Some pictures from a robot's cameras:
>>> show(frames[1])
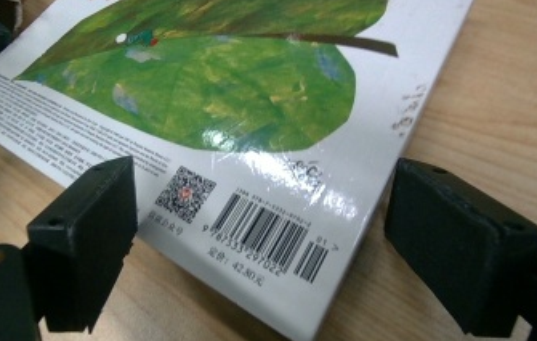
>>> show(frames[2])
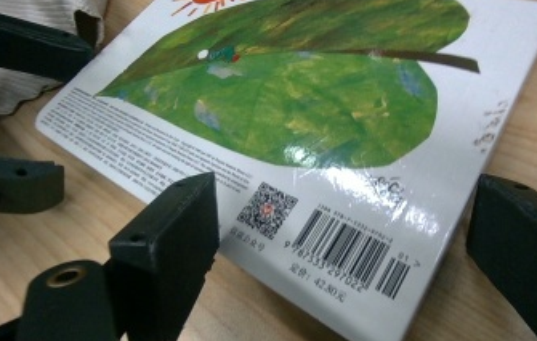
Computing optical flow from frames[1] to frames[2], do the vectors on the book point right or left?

right

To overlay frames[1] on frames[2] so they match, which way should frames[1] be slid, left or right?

right

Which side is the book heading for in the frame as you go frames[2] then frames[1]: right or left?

left

